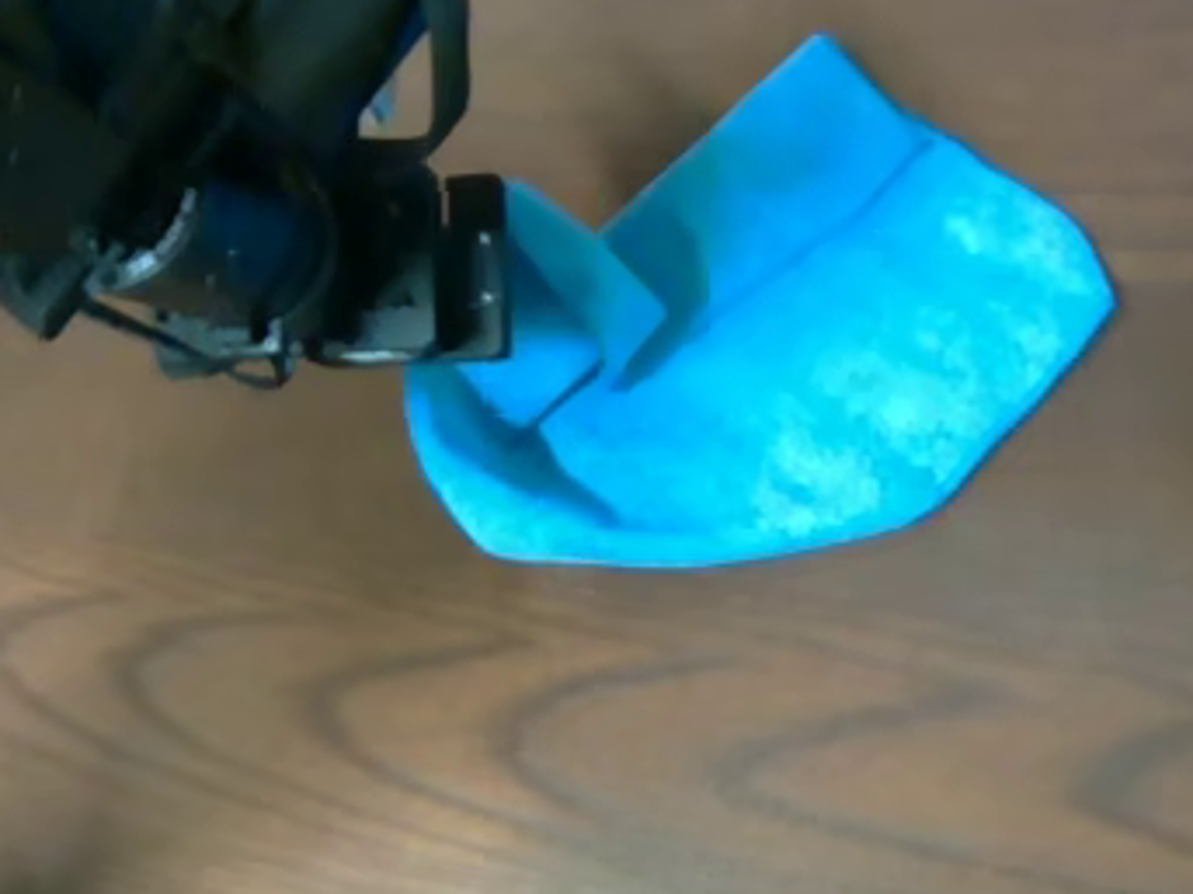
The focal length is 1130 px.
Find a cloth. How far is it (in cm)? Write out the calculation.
Location: (829, 311)
Edges: (436, 492), (1035, 196)
Size in pixels = √((1035 - 436)² + (492 - 196)²) = 668 px
Real size ≈ 28.2 cm
Distance from the camera = focal length × real size / size in pixels = 1130 × 28.2 / 668 = 47.7 cm
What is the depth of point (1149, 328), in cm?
45.8
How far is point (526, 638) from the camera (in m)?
0.489
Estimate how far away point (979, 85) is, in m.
0.519
